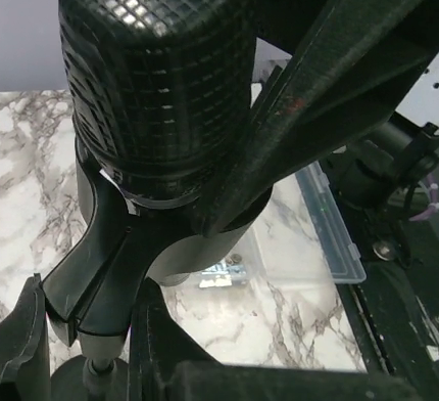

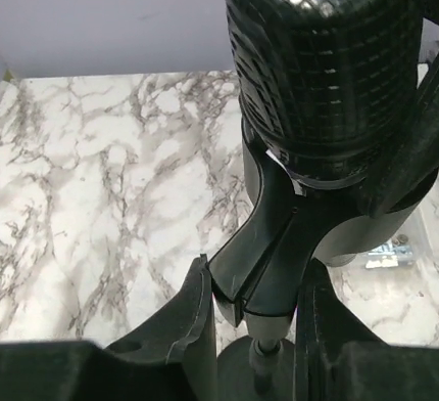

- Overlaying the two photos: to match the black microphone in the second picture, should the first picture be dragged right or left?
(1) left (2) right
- 2
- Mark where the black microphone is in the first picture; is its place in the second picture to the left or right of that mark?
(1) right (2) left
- 1
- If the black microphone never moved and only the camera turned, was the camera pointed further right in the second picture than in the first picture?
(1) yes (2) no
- 2
